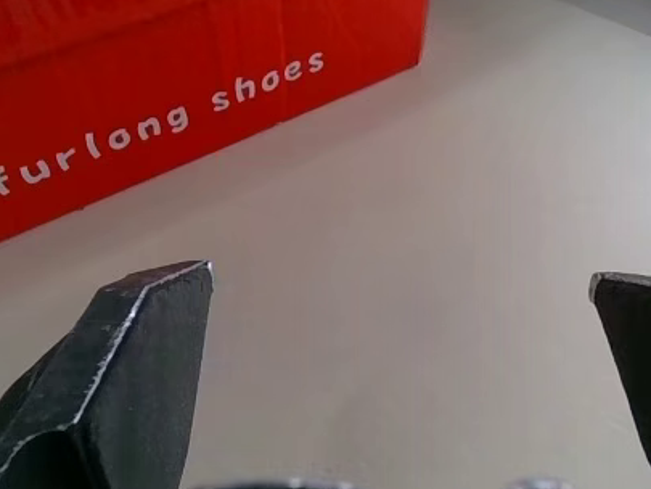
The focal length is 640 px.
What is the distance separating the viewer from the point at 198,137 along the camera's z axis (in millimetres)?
231

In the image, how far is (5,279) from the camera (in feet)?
0.653

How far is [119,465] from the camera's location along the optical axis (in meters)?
0.065

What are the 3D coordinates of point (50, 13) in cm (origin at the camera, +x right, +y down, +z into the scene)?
(-7.3, -6.1, 17.2)

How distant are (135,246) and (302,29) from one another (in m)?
0.095

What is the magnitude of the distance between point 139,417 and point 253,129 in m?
0.183

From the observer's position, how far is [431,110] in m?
0.246

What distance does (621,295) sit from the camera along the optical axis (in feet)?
0.301

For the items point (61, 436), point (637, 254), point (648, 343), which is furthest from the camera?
point (637, 254)

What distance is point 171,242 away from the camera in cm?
20.5

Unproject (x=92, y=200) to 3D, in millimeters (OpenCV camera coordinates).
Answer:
(-80, -15, 222)

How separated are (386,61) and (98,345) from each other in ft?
0.701

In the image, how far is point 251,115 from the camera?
9.36 inches

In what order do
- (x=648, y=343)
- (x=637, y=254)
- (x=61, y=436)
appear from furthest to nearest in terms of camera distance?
(x=637, y=254), (x=648, y=343), (x=61, y=436)

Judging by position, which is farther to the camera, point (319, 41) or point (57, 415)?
point (319, 41)

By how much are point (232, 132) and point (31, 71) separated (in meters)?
0.075

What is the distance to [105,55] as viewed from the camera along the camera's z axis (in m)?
0.190

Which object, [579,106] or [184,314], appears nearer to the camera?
[184,314]

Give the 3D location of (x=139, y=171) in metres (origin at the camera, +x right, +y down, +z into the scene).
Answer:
(-0.065, -0.025, 0.225)

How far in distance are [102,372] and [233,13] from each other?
0.166 meters

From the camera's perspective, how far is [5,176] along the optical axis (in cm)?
19.7

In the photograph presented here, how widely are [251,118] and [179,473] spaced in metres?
0.172

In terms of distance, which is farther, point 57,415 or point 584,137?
point 584,137
